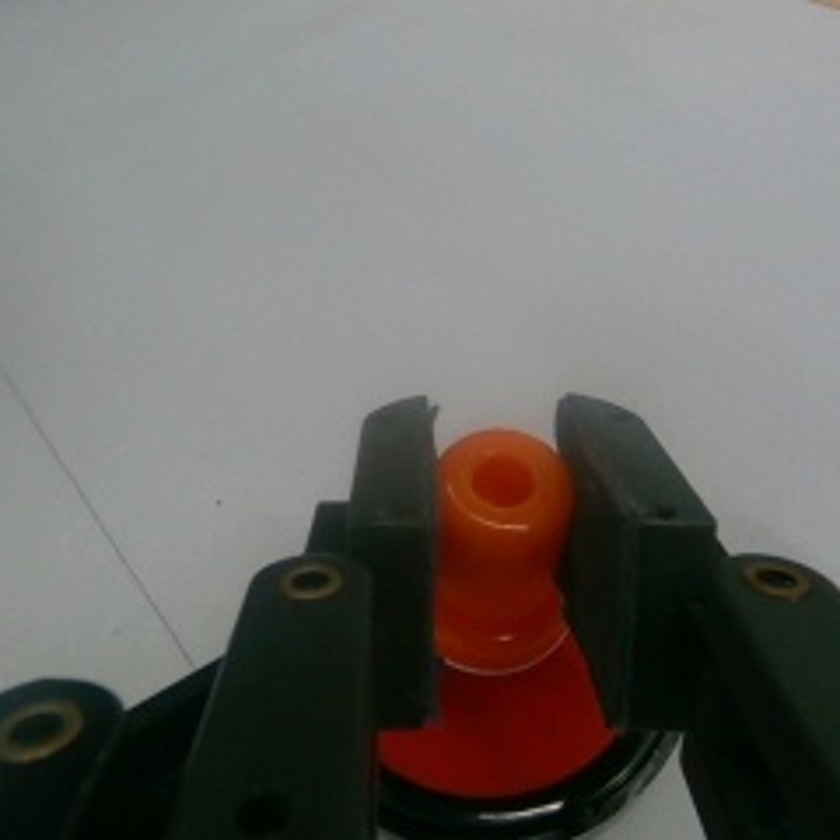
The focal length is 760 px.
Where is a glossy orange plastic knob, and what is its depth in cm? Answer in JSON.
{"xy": [505, 477], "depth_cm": 9.6}
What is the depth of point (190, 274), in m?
0.212
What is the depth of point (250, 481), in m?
0.165
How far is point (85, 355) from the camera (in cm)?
19.5
